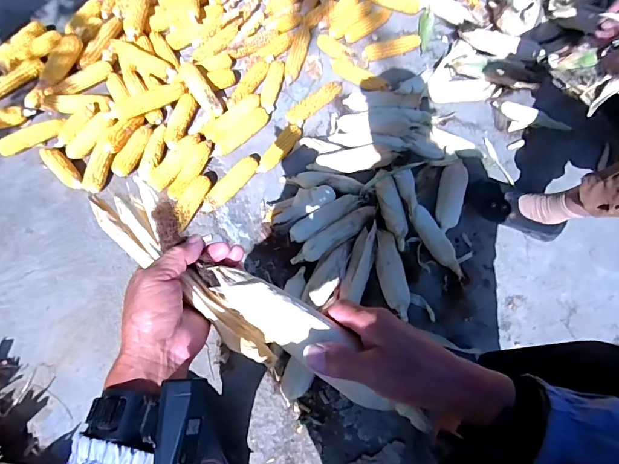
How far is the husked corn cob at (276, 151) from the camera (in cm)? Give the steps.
Opposite edges: (298, 125), (259, 173)
Actual size ~ 17.3 cm
Size in pixels = sqrt((298 - 259)**2 + (173 - 125)**2) = 62 px
Focal length ~ 370 px
Depth = focal length * actual size / size in pixels = 370 * 17.3 / 62 = 103.2 cm
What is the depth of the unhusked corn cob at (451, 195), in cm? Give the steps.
Opposite edges: (459, 159), (443, 230)
Actual size ~ 19.2 cm
Size in pixels = sqrt((459 - 443)**2 + (230 - 159)**2) = 73 px
Depth = focal length * actual size / size in pixels = 370 * 19.2 / 73 = 97.3 cm
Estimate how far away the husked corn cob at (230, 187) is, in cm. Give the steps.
Opposite edges: (202, 211), (259, 156)
Actual size ~ 21.4 cm
Size in pixels = sqrt((259 - 202)**2 + (211 - 156)**2) = 79 px
Depth = focal length * actual size / size in pixels = 370 * 21.4 / 79 = 100.2 cm
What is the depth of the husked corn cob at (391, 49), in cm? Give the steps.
Opposite edges: (363, 55), (420, 40)
Actual size ~ 19.3 cm
Size in pixels = sqrt((420 - 363)**2 + (55 - 40)**2) = 59 px
Depth = focal length * actual size / size in pixels = 370 * 19.3 / 59 = 121.0 cm
